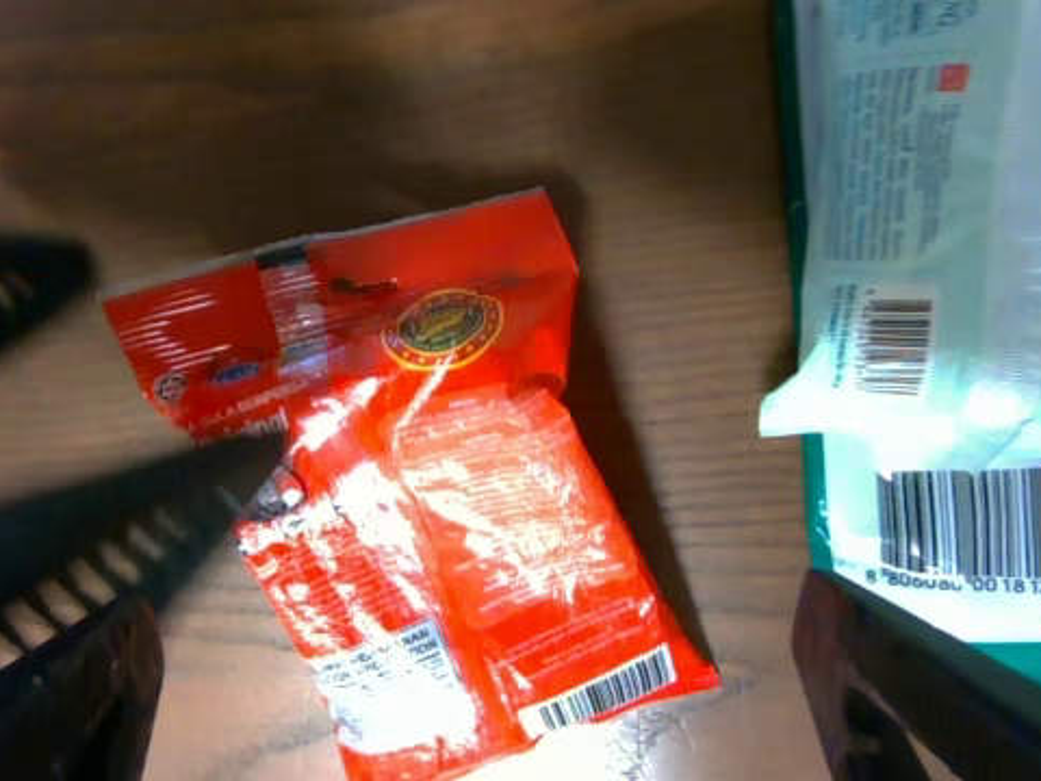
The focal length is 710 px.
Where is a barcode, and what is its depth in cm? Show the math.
Position in the image: (966, 521)
Edges: (963, 474), (968, 576)
Apparent size = √((968 - 963)² + (576 - 474)²) = 102 px
Actual size ≈ 2.6 cm
Distance from the camera = focal length × actual size / apparent size = 710 × 2.6 / 102 = 18.1 cm
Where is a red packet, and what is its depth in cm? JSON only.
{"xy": [434, 539], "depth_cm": 17.5}
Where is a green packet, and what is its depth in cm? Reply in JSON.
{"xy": [1009, 552], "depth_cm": 17.2}
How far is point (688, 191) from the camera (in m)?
0.19
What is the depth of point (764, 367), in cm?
19.1
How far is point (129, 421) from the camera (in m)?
0.23
